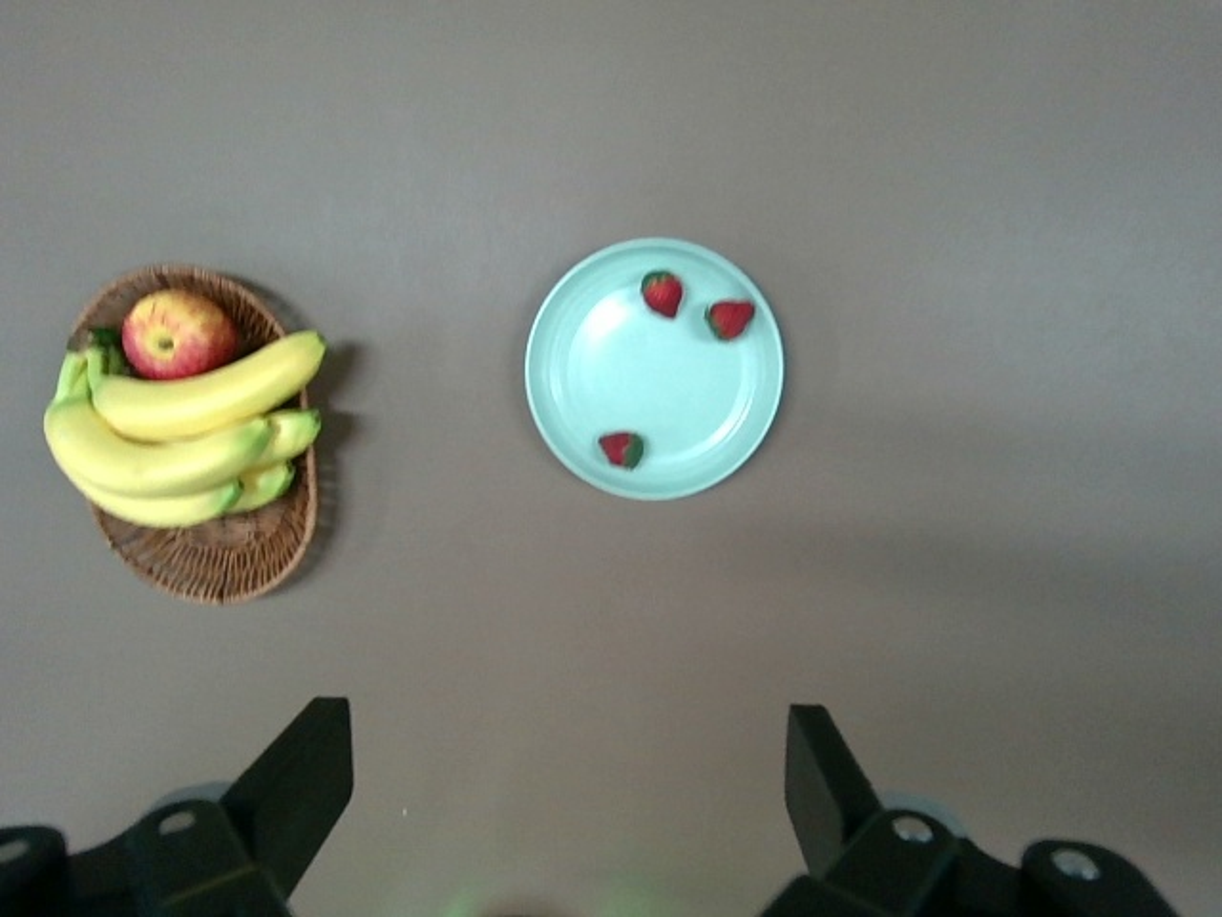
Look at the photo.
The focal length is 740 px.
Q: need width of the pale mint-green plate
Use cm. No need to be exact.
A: 20
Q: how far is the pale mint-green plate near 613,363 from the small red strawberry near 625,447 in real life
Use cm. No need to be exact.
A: 7
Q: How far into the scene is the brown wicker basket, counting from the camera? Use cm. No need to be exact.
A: 64
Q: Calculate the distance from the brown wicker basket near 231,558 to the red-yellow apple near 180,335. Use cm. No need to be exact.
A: 20
